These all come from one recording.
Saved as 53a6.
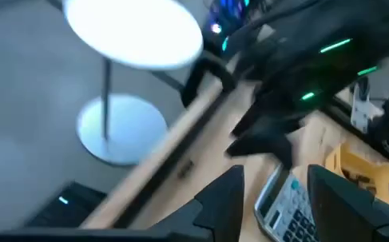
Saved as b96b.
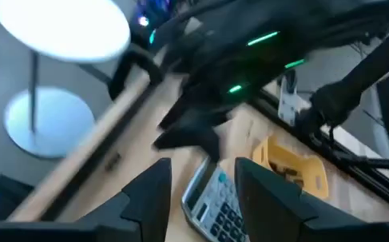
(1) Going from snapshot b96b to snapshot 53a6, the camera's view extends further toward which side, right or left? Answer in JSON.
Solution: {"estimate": "left"}
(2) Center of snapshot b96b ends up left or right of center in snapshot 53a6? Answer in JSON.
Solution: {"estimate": "right"}
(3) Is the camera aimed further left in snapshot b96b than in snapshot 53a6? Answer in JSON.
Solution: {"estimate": "no"}
